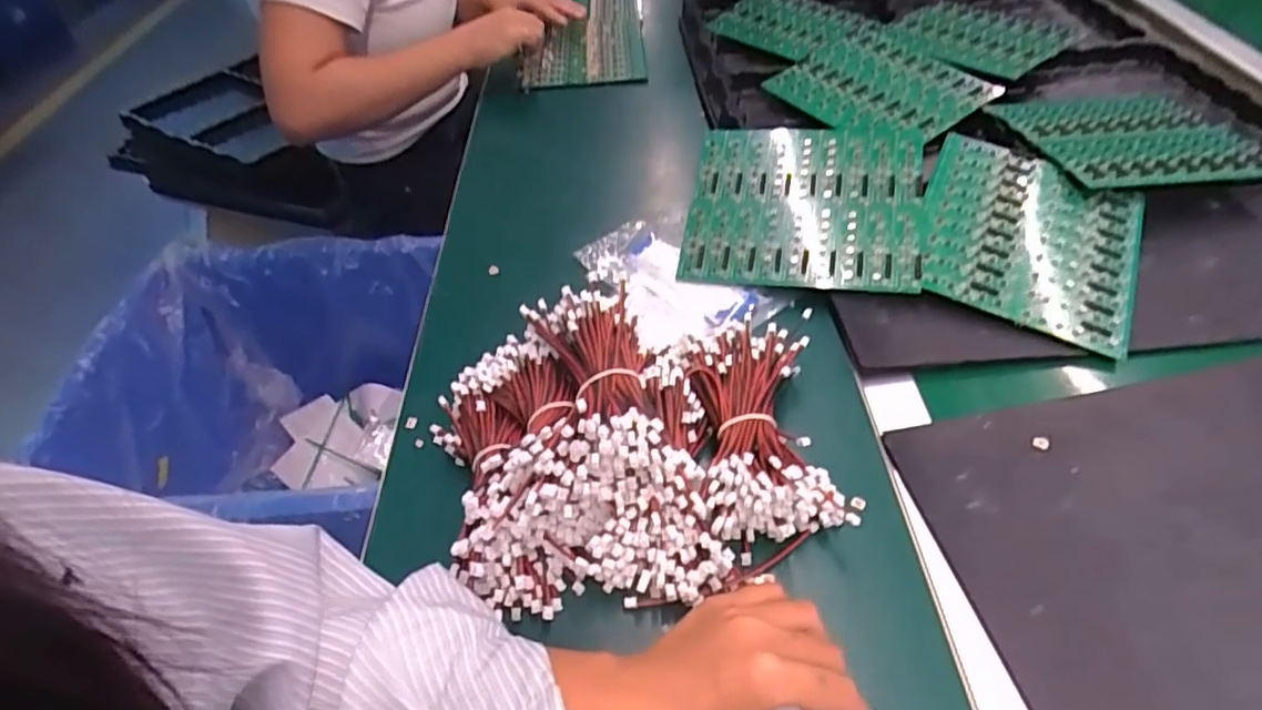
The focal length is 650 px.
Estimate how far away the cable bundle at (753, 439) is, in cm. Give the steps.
Opposite edges: (746, 320), (776, 541)
True span ≈ 15.2 cm
Apparent span = √((776 − 746)² + (541 − 320)²) = 223 px
Depth = focal length × true span ÷ apparent span = 650 × 15.2 ÷ 223 = 44.3 cm
